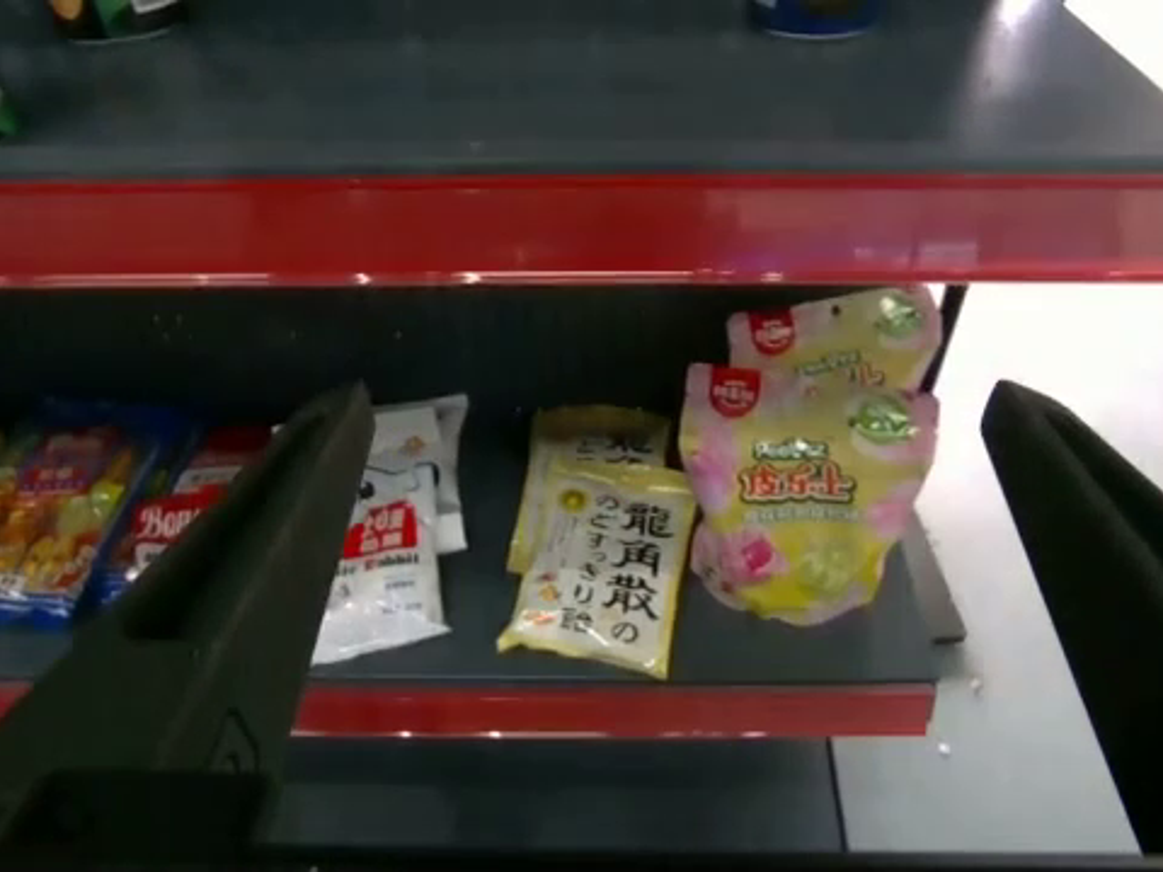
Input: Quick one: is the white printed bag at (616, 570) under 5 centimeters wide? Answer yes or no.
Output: no
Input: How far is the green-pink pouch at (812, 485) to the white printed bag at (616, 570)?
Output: ~18 centimeters
